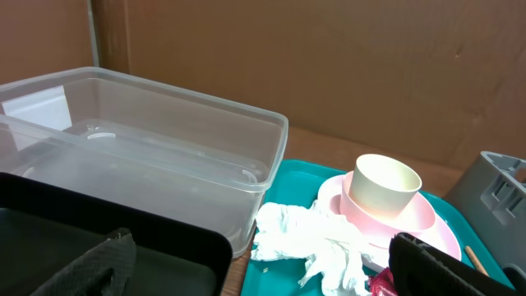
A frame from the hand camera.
How far is the teal tray at (273,276) in front of your fingers, counting only the direction they point in m?
=> 0.117
tool tip to the cup at (379,194), distance please
I need it in m.
=> 0.240
Find the gripper-frame vertical offset from the pointing axis to the teal tray at (273,276). I need it in m. Positive means up.
=> -0.165
What is the distance that the fingertips are from the small pink bowl at (415,220) in m?
=> 0.292
